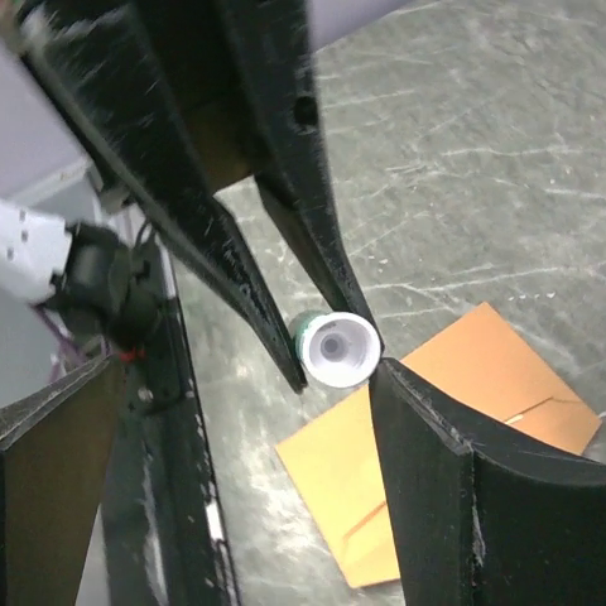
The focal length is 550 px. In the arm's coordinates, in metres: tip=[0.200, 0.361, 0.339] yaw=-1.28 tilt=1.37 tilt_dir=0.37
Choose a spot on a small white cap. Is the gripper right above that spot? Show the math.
Small white cap: at (341, 340)
Where the gripper would land: (417, 512)
Gap right in the image ≈ 0.026 m (measured parallel to the ground, though from here the point appears left of the landing spot)
Gap up in the image ≈ 0.005 m
Image right, in the arm's axes = (cos(yaw), sin(yaw)) = (cos(-1.28), sin(-1.28)) = (0.287, -0.958)
Image up, in the arm's axes = (-sin(yaw), cos(yaw)) = (0.958, 0.287)
Move = gap right × image right + gap up × image up = 0.026 × (0.287, -0.958) + 0.005 × (0.958, 0.287) = (0.012, -0.023) m
New position = tip + move = (0.200, 0.361) + (0.012, -0.023) = (0.212, 0.338) m
Length of the move = √(0.012² + (-0.023)²) = 0.026 m
Lined up (within 0.02 m)? 0.026 ≥ 0.02, so no
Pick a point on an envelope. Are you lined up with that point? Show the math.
Envelope: at (475, 360)
Where the gripper would land: (417, 512)
Gap right in the image ≈ 0.061 m
Gap up in the image ≈ 0.112 m
Image right, in the arm's axes = (cos(yaw), sin(yaw)) = (cos(-1.28), sin(-1.28)) = (0.287, -0.958)
Image up, in the arm's axes = (-sin(yaw), cos(yaw)) = (0.958, 0.287)
Move = gap right × image right + gap up × image up = 0.061 × (0.287, -0.958) + 0.112 × (0.958, 0.287) = (0.125, -0.026) m
New position = tip + move = (0.200, 0.361) + (0.125, -0.026) = (0.325, 0.335) m
Length of the move = √(0.125² + (-0.026)²) = 0.128 m
Lined up (within 0.02 m)? 0.128 ≥ 0.02, so no
